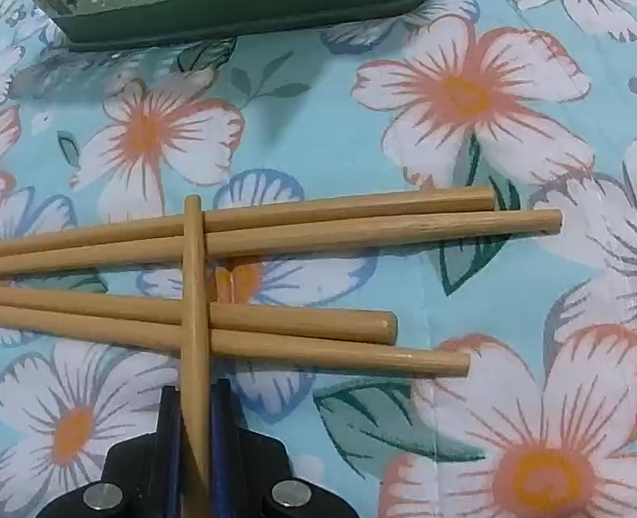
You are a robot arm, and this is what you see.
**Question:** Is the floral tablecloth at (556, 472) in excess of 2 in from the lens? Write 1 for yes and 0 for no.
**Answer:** 1

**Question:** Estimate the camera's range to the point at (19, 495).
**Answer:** about 114 mm

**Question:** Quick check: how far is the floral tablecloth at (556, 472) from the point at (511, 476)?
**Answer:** about 10 mm

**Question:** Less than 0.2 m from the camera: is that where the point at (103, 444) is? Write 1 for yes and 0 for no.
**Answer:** 1

